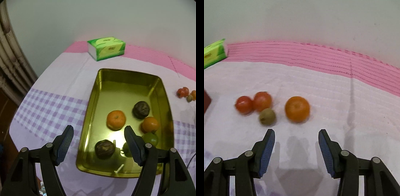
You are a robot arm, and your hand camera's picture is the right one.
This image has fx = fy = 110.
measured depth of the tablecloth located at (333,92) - 21 centimetres
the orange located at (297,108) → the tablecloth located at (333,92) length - 9 centimetres
